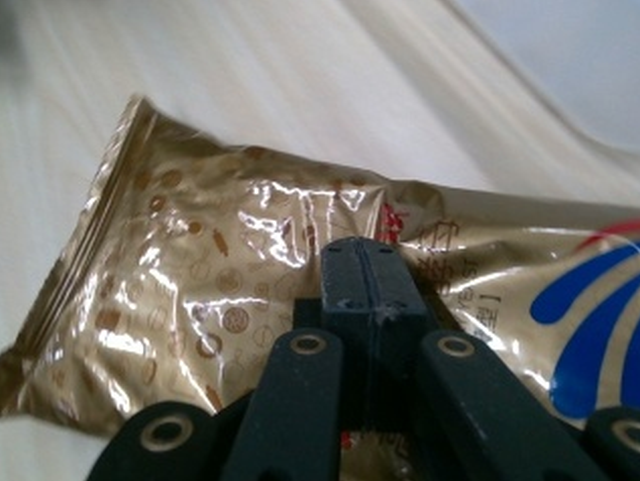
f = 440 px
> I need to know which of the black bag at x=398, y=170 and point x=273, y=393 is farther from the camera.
black bag not found
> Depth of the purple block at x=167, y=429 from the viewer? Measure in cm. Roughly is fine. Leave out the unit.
no purple block in view
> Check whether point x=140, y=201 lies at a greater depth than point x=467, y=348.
yes
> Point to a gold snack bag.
x=219, y=292
